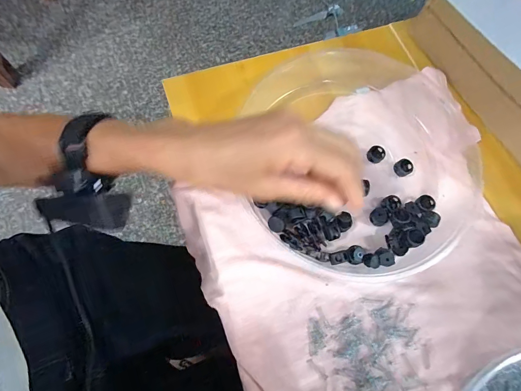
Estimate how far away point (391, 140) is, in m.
0.301
